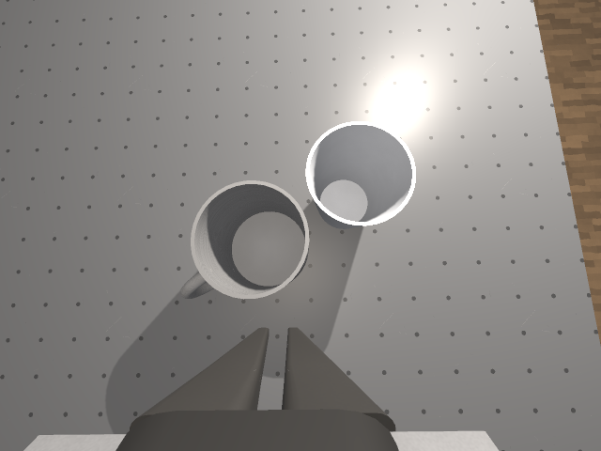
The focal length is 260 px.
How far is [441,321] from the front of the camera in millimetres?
288

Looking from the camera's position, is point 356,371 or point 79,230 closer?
point 356,371

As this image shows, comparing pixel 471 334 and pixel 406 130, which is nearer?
pixel 471 334

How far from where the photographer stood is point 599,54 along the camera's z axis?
1.144m

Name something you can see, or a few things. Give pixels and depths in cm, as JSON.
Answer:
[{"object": "mug", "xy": [247, 241], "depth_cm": 30.4}, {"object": "cup", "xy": [360, 175], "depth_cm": 29.2}]

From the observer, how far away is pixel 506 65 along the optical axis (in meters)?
0.337

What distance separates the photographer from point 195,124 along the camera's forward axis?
335 millimetres

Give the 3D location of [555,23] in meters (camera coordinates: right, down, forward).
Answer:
(1.136, -0.901, 1.175)

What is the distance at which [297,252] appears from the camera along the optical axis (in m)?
0.301

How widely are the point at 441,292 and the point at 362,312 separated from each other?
92 mm

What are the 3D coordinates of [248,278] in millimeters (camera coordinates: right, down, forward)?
(-59, 60, 297)

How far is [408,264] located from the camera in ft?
0.982

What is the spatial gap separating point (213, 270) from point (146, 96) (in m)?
0.270

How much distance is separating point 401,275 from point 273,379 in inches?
7.07

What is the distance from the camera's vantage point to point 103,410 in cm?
28.3

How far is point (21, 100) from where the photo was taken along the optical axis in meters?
0.347

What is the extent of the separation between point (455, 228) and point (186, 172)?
32.8cm

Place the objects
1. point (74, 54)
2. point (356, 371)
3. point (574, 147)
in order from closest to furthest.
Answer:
point (356, 371) → point (74, 54) → point (574, 147)
